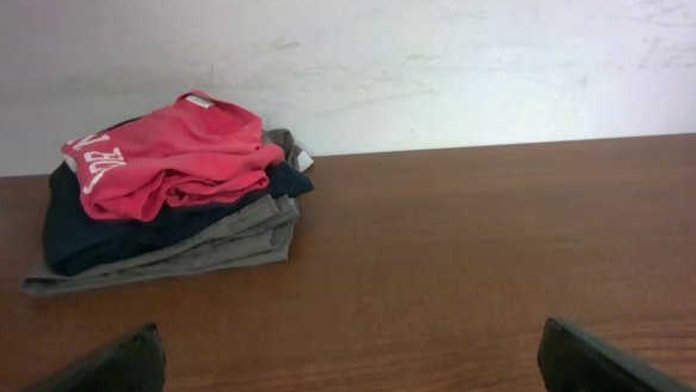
[request] how far away is the spot at 379,65 from the camera in this shot
[reply] 0.58 meters
[request] Find which of the spot at 264,361 and the spot at 664,167 lies farther from the camera.
[reply] The spot at 664,167
[request] Depth reading at the spot at 504,373?
[reply] 0.27 meters
[request] How far from the camera would you say the spot at 321,345 is?
[reply] 0.31 meters
[request] Depth order question: does the spot at 242,325 come after the spot at 453,22 going away from the camera? True or false?
[reply] False
[request] Next, the distance between the spot at 453,22 and the spot at 264,361.
[reply] 0.50 meters
